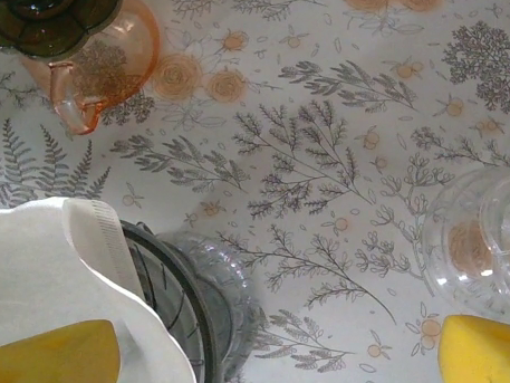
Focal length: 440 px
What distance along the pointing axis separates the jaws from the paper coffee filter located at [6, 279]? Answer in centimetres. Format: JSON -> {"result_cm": 5.3}
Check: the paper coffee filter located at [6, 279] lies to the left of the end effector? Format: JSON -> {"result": true}
